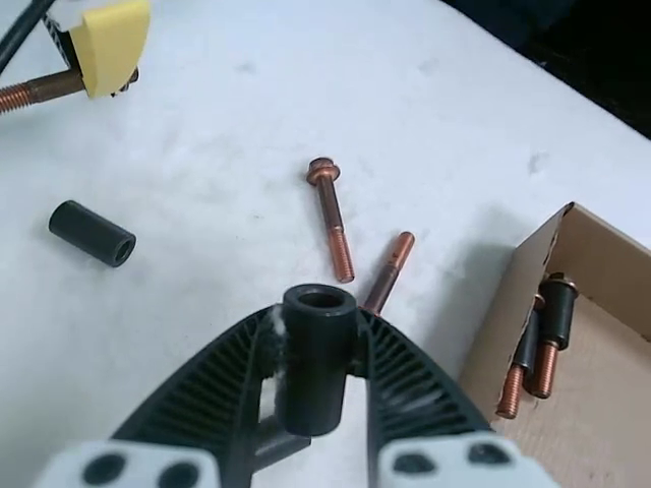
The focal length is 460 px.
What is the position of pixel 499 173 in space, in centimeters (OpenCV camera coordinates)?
(11.8, -5.1, 32.9)

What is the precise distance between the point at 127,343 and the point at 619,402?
260mm

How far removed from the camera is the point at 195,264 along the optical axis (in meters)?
0.231

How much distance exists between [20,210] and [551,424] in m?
0.285

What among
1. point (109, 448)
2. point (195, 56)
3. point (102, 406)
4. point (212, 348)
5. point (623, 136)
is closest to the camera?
point (109, 448)

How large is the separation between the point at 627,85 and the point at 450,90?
0.364 m

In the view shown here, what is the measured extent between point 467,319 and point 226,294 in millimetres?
133

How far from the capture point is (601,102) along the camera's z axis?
614 millimetres

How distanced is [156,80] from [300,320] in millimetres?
232

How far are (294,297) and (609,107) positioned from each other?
2.149ft

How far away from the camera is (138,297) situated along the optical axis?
0.215 metres

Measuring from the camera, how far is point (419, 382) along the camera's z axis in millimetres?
98

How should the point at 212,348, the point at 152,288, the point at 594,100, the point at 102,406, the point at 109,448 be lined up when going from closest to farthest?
the point at 109,448, the point at 212,348, the point at 102,406, the point at 152,288, the point at 594,100

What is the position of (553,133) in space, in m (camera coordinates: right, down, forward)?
(0.176, -0.089, 0.371)

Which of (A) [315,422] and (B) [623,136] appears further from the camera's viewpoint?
(B) [623,136]

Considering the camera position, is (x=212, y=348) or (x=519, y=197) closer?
(x=212, y=348)

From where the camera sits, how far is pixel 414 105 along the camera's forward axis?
0.341 meters

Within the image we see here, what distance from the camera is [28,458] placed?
172 mm

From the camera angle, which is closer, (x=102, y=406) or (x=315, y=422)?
(x=315, y=422)

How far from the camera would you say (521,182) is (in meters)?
0.330

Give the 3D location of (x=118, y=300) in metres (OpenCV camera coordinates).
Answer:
(-0.099, 0.026, 0.211)

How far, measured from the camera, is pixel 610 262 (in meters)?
0.263

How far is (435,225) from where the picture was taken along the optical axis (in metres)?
0.287
